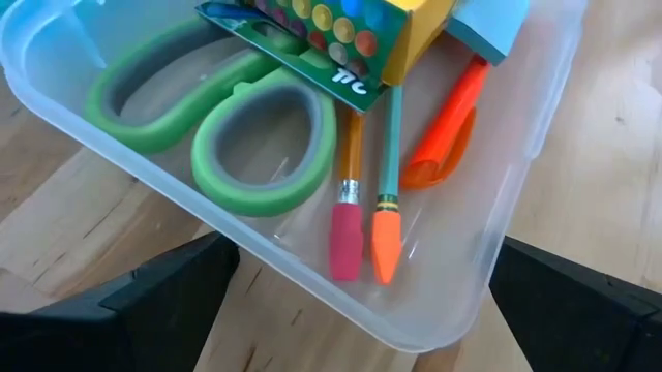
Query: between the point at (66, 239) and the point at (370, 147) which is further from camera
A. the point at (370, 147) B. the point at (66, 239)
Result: A
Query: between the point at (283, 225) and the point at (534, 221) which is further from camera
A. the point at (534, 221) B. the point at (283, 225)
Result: A
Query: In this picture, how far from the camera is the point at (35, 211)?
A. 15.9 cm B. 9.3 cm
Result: B
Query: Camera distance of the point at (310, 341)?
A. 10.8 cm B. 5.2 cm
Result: A
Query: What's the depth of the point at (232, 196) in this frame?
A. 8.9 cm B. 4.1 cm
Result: A
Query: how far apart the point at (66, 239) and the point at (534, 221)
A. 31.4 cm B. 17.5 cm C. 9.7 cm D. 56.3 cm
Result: B
